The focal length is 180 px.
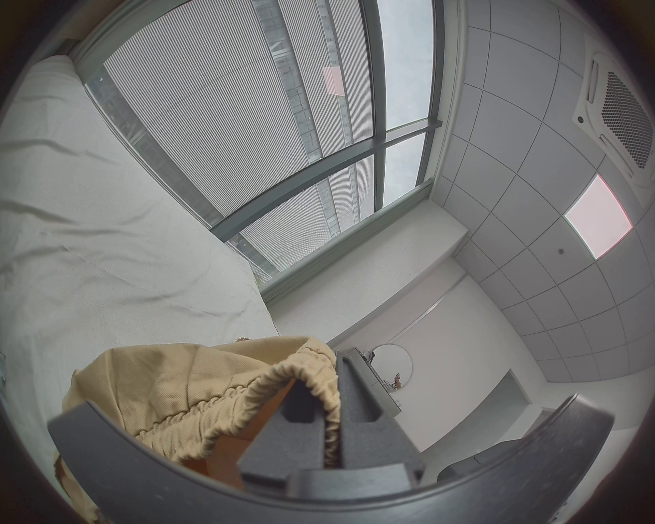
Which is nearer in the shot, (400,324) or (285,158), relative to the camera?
(285,158)

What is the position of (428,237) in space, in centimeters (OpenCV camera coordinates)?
(136.1, -32.8, 217.7)

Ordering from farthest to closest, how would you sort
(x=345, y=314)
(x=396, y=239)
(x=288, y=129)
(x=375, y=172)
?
(x=396, y=239)
(x=345, y=314)
(x=375, y=172)
(x=288, y=129)

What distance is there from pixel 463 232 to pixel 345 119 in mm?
2143

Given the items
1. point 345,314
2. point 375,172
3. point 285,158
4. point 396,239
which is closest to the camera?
point 285,158

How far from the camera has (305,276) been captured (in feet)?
6.811

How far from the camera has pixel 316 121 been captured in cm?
108.7

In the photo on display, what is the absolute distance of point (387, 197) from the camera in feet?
7.034

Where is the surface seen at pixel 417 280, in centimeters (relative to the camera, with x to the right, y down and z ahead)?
(118.5, 23.8, 218.8)

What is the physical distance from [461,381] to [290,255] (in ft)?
9.751

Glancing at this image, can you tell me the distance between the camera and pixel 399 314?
248.7cm

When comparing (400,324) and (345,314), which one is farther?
(400,324)

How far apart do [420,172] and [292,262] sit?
2.110 m

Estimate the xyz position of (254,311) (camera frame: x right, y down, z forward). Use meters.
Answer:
(-0.464, 0.313, 1.053)

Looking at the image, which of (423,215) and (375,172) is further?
(423,215)

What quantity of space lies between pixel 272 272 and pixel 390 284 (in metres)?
1.364

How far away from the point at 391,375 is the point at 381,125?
118.25 inches

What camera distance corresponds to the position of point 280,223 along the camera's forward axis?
1.523 m

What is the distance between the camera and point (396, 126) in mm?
1449

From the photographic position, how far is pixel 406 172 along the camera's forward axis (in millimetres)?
1986

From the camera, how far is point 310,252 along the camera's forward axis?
6.711 feet

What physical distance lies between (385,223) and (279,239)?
54.46 inches

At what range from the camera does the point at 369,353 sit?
2.340 metres
